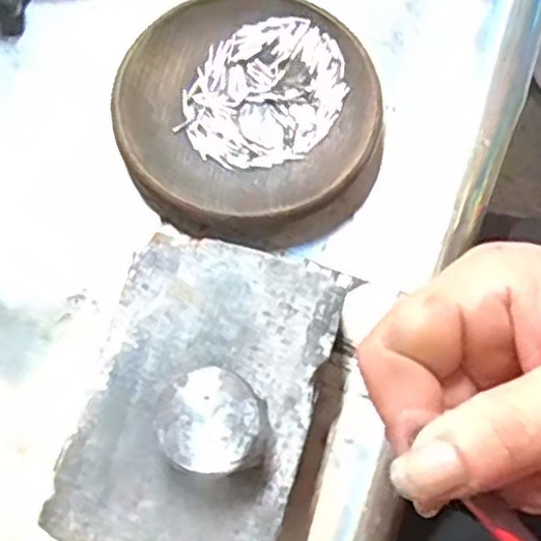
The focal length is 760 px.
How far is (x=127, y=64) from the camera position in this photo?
33.4cm

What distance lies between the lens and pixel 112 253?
32.4cm

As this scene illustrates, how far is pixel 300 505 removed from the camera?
296 mm

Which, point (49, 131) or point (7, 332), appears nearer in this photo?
point (7, 332)

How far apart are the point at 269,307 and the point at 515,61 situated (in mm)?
178

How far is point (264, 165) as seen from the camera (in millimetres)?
333

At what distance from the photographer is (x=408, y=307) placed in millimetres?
210

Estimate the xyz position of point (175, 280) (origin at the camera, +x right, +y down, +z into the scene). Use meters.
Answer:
(-0.035, 0.004, 0.281)

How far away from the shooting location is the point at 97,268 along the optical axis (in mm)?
322

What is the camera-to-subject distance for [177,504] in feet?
0.844

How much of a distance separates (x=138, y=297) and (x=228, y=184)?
7.3 cm

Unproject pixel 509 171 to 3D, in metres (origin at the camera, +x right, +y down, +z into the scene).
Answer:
(0.290, -0.120, 0.932)

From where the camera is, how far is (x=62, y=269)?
12.69 inches

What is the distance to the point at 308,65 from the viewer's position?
34.6 centimetres

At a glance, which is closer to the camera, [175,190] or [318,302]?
[318,302]

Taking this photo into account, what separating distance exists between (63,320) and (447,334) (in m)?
0.172

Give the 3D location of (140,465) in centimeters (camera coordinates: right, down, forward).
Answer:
(-4.5, 6.7, 26.1)

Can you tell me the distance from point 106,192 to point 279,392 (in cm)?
12.6

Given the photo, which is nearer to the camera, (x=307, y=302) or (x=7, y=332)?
(x=307, y=302)

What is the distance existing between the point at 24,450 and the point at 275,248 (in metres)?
0.130

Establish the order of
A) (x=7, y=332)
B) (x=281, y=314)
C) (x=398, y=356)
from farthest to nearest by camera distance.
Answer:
(x=7, y=332), (x=281, y=314), (x=398, y=356)

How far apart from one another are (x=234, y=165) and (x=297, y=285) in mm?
77

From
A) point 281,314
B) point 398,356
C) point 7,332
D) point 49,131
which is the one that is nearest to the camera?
point 398,356
